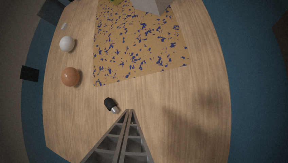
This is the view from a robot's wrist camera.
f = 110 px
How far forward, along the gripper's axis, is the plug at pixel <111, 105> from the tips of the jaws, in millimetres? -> 111
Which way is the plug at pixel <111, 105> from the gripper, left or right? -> left
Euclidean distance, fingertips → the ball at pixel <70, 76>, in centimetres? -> 23.5
